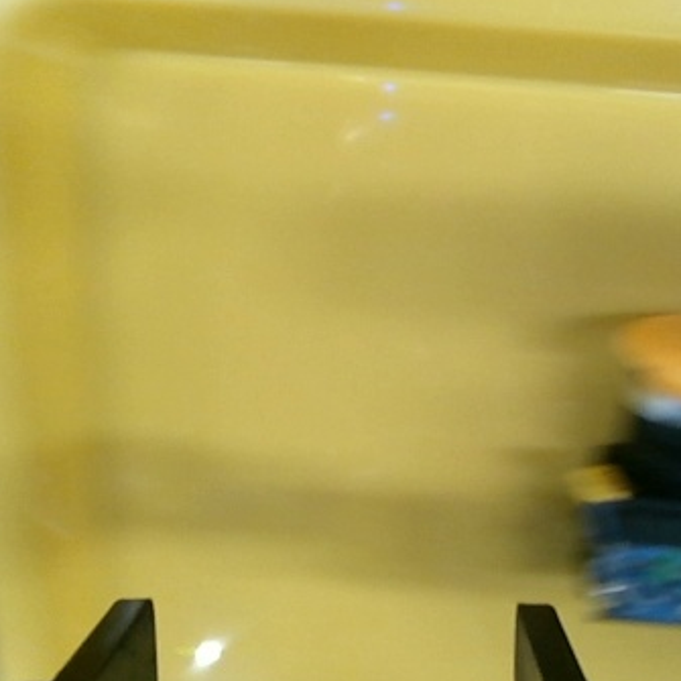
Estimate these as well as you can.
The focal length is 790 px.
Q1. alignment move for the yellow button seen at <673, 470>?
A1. right: 0.080 m; up: 0.027 m

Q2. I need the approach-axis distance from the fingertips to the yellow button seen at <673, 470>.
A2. approx. 0.032 m

